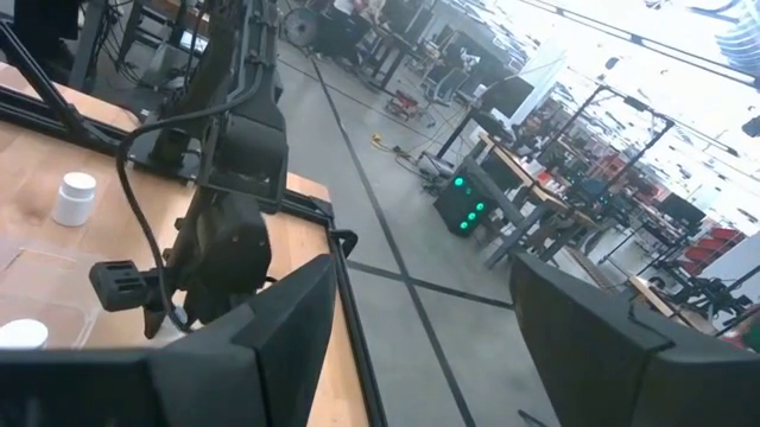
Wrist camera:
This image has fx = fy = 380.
1. How far left or right should I steer the arm to line up with the white cap located at 21,332 in centimeters?
Should be 32.7 cm to the left.
2. how far forward must the claw go to be level with the white cap located at 21,332
(in centimeters)
Estimated 18.1 cm.
3. In the wrist image, what vertical offset does the white cap located at 21,332 have from the end effector's pointing axis in centimeters?
16.5 cm down in the wrist view.
